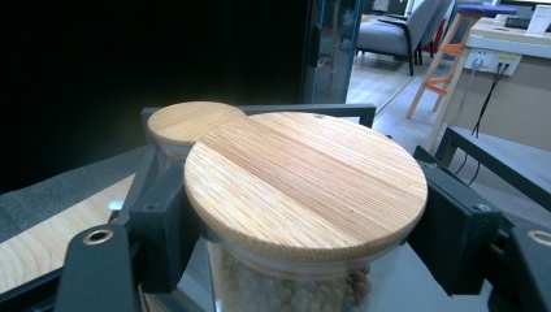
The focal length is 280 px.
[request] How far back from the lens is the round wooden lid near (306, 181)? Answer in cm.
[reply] Somewhere near 7.3 centimeters.
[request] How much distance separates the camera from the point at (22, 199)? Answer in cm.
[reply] Approximately 122.4 centimeters.
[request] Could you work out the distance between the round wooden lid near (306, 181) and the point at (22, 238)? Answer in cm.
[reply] I get 47.6 centimeters.
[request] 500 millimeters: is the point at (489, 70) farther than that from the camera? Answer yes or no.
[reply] Yes
